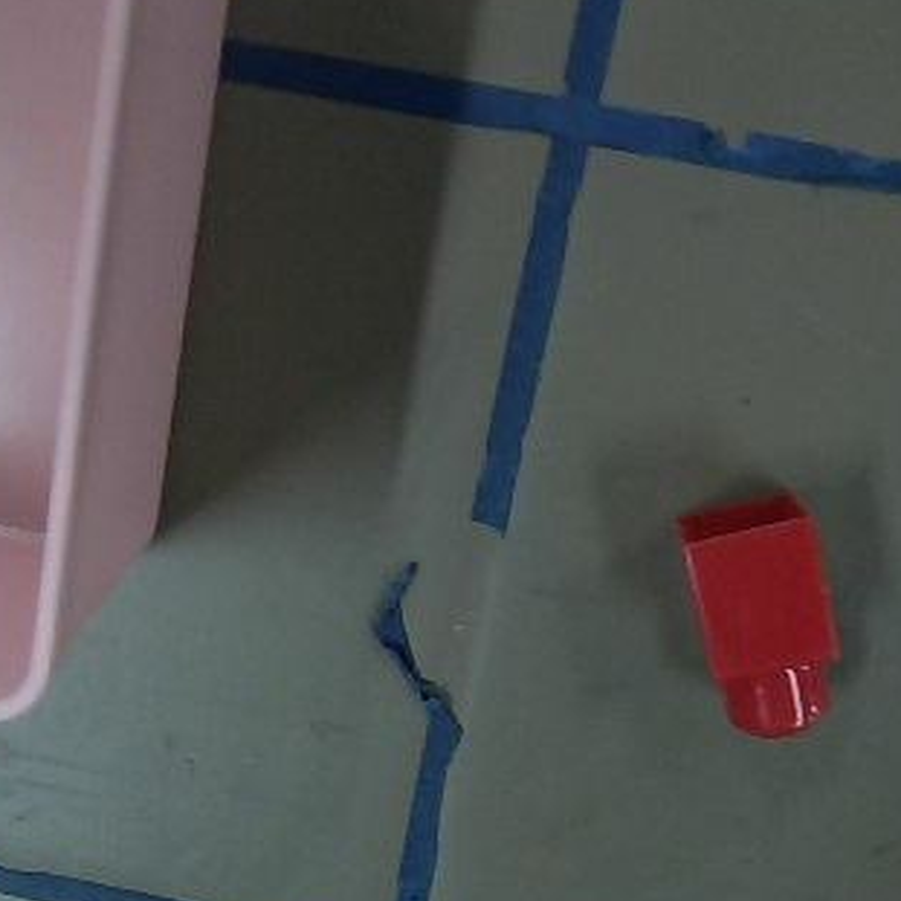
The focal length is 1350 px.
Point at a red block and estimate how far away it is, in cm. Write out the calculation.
Position in the image: (757, 563)
Endpoints: (705, 633), (830, 604)
Size in pixels = sqrt((830 - 705)^2 + (633 - 604)^2) = 128 px
Real size ≈ 3.0 cm
Distance from the camera = focal length * real size / size in pixels = 1350 * 3.0 / 128 = 31.6 cm
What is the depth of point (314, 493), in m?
0.361
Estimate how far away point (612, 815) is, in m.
0.379
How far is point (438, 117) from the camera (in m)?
0.332
